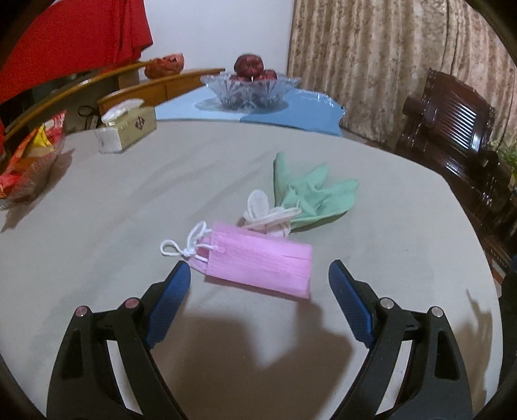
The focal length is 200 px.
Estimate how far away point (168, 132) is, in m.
0.347
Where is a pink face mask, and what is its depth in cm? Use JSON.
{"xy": [225, 251], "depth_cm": 12.9}
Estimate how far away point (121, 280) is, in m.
0.130
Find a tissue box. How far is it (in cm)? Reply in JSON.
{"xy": [135, 124], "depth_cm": 30.4}
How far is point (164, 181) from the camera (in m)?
0.227
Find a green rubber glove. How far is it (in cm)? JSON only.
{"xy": [320, 203], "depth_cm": 18.7}
